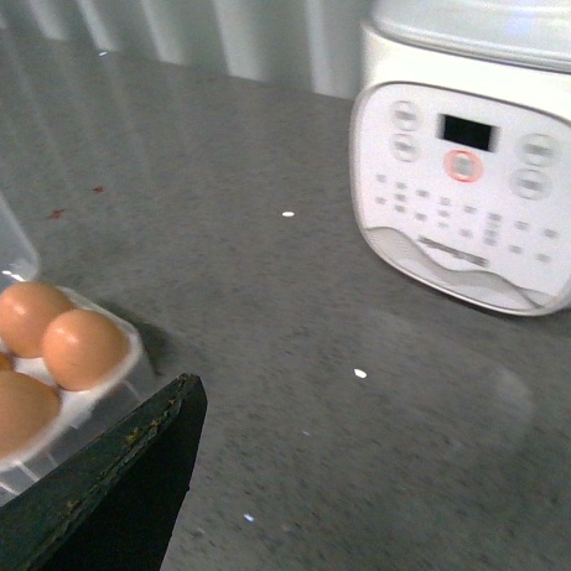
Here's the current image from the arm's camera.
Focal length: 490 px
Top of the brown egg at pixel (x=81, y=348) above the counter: 5.9 centimeters
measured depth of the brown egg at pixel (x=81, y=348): 26.6 centimeters
